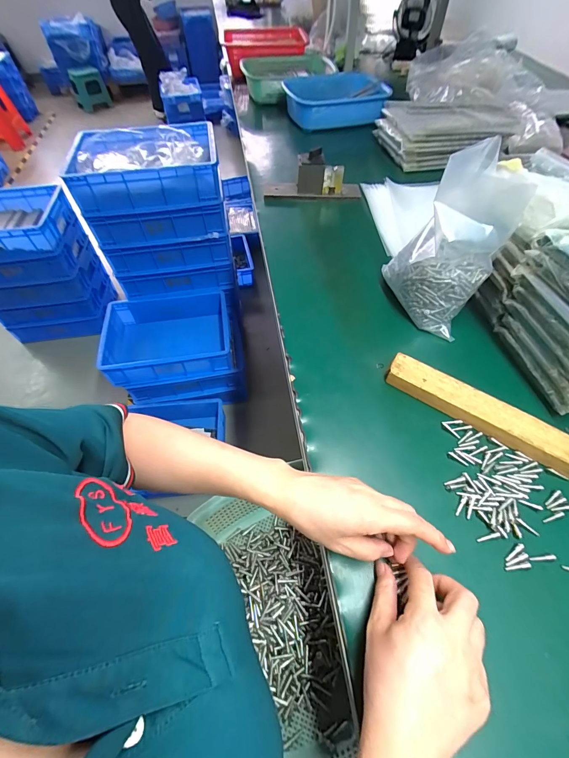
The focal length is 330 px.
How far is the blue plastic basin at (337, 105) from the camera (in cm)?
93.4
